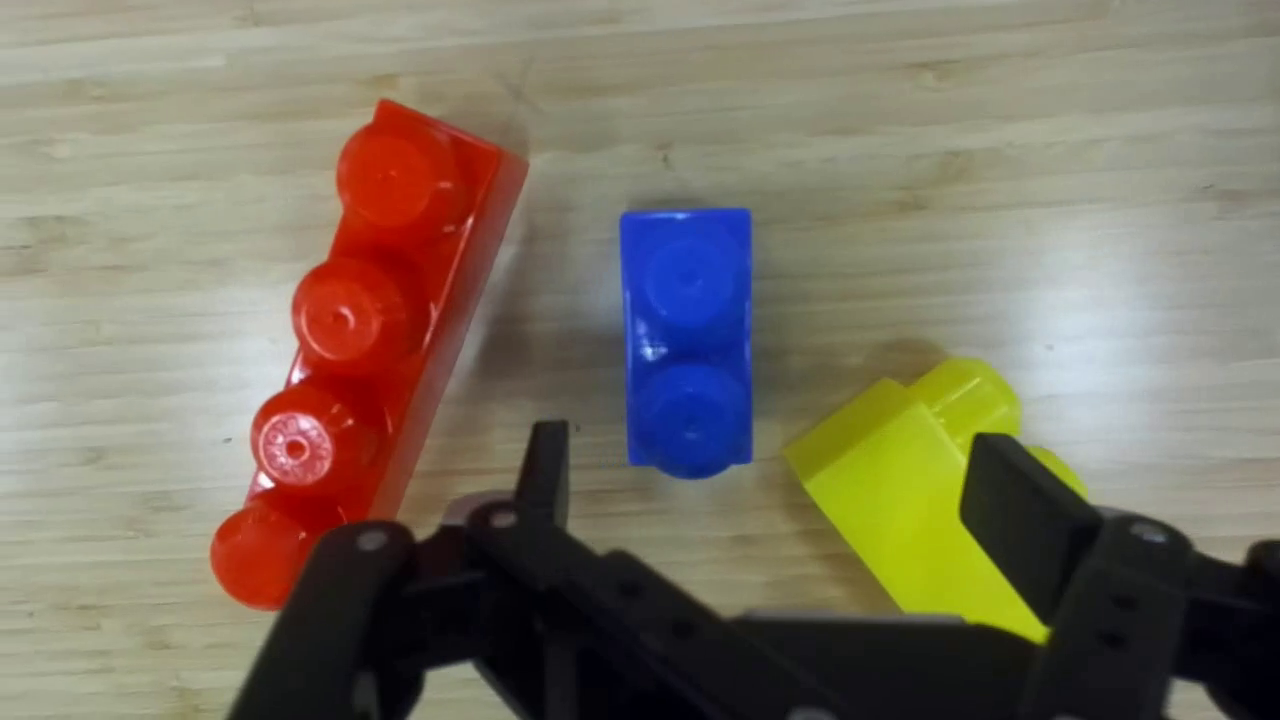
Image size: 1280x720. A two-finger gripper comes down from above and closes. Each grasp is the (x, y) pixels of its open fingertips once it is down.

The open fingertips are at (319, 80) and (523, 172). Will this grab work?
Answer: No

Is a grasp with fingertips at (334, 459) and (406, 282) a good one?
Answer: No

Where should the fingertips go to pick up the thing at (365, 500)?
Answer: [[272, 313], [476, 392]]

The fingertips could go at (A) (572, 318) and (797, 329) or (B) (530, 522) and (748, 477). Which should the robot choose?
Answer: A

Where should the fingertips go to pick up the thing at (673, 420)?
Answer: [[581, 330], [788, 327]]

